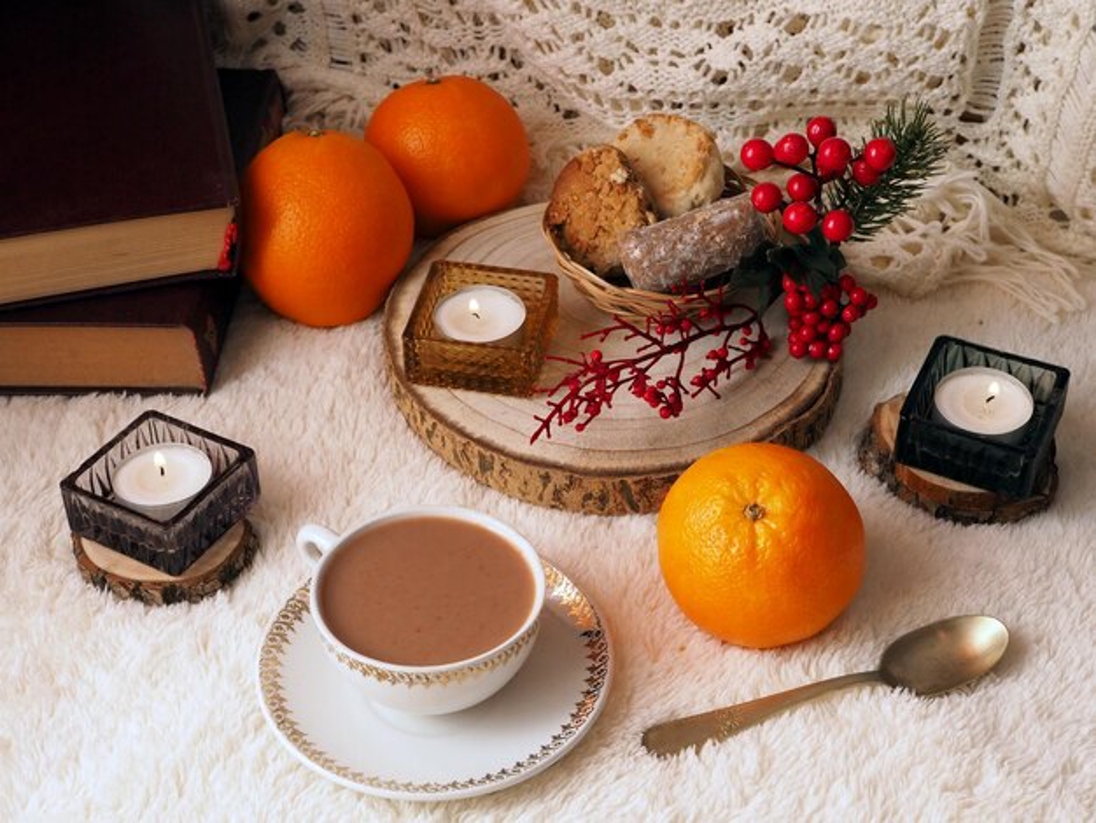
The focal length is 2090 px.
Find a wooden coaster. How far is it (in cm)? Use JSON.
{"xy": [615, 438], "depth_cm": 90.7}
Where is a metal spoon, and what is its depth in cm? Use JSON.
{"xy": [899, 668], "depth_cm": 83.2}
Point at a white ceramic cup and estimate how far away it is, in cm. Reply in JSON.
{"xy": [426, 678], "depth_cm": 75.9}
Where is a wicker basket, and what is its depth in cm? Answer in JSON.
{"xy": [641, 296], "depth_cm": 94.3}
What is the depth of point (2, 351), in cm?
95.8
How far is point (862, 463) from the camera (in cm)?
93.5
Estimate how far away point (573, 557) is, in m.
0.890
